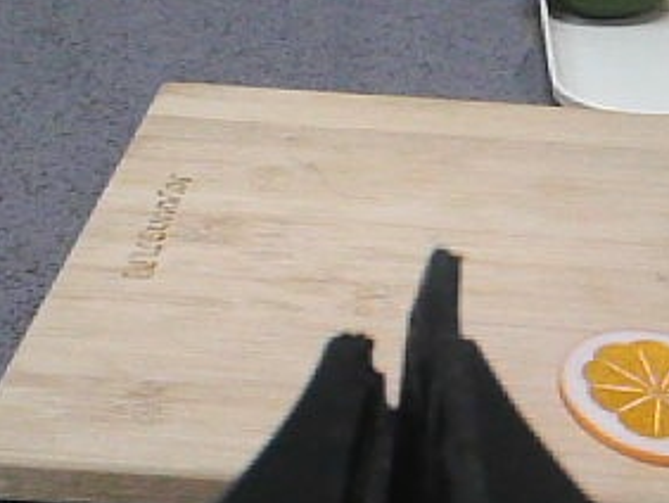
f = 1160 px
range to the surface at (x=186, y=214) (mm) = 431
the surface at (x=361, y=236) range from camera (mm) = 422
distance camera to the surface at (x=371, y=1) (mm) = 664
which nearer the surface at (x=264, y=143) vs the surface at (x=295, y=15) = surface at (x=264, y=143)
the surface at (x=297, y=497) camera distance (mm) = 88
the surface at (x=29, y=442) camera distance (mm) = 332
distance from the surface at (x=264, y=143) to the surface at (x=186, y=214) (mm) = 61
